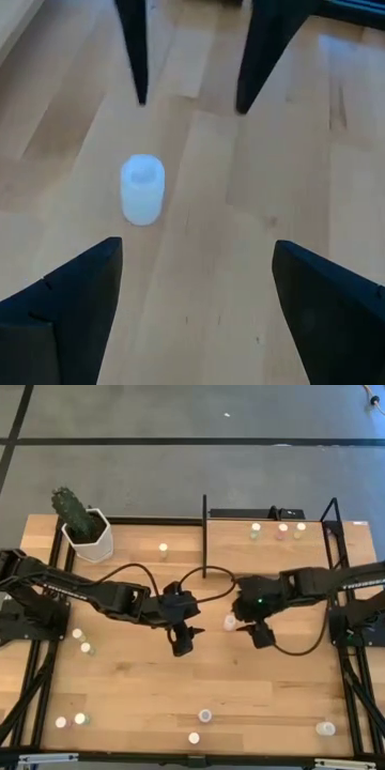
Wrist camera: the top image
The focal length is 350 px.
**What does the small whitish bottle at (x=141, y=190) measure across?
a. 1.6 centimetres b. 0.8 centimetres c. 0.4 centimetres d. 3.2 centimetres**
d

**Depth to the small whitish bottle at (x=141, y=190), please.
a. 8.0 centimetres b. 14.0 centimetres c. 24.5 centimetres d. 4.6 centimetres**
c

